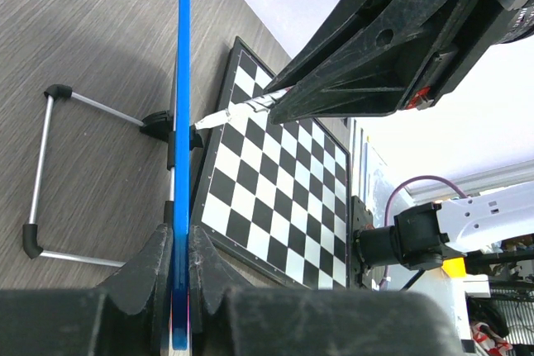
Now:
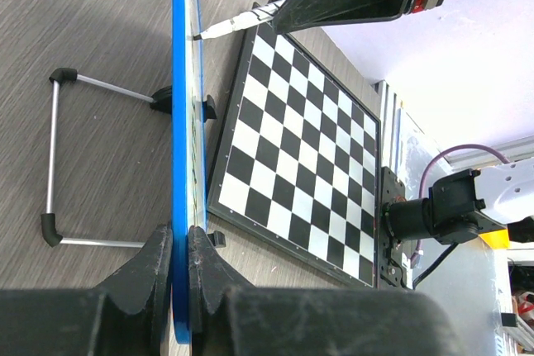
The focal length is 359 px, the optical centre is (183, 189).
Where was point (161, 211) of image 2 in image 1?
[146, 229]
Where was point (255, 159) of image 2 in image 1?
[236, 182]
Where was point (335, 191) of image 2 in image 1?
[310, 216]
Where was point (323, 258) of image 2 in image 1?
[299, 281]
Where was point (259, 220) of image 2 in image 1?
[239, 241]
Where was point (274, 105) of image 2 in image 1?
[254, 132]
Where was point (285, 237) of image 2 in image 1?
[264, 259]
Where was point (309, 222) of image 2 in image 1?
[286, 245]
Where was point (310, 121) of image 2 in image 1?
[287, 148]
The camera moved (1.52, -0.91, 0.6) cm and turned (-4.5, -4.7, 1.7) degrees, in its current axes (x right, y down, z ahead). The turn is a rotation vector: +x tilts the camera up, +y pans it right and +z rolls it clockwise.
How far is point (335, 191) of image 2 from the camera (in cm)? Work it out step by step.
In image 1: (310, 216)
Lens distortion: small
Corrected for the turn = (310, 216) rotated by (4.5, 4.7, -1.7) degrees = (344, 184)
Shift in x = 344 - 335 = 9 px, too small to triangulate
Estimated depth: about 49.1 cm
